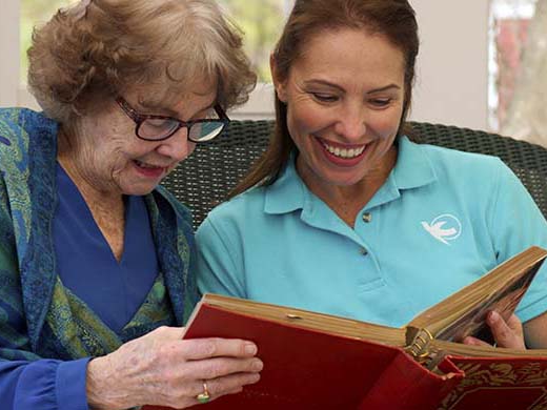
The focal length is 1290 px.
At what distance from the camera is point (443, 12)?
3788 millimetres

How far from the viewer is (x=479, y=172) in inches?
100

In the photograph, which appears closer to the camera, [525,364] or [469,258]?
[525,364]

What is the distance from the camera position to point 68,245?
2155 mm

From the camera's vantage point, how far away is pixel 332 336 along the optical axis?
5.81 feet

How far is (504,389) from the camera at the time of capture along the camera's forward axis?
79.2 inches

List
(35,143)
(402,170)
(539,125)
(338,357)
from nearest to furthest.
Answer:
(338,357) → (35,143) → (402,170) → (539,125)

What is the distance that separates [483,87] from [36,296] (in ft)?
6.91

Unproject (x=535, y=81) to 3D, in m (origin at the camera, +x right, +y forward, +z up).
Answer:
(1.37, 6.78, 0.64)

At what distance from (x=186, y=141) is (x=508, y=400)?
67cm

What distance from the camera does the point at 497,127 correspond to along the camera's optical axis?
6862 millimetres

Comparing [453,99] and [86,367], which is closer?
[86,367]

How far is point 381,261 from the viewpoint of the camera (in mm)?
2445

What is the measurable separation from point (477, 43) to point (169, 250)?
1777 millimetres

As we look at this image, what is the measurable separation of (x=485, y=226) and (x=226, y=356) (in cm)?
87

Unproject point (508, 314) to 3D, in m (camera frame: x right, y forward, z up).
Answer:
(0.39, 2.18, -0.18)

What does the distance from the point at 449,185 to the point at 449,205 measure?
0.05 m

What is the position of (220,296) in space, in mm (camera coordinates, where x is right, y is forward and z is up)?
(-70, 1698, -121)

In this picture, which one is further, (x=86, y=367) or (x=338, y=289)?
(x=338, y=289)

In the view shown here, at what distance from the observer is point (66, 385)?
1.89m

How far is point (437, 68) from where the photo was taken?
3.80m

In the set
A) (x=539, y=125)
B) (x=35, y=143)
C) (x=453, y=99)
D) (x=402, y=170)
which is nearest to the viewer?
(x=35, y=143)

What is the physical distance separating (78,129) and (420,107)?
69.3 inches
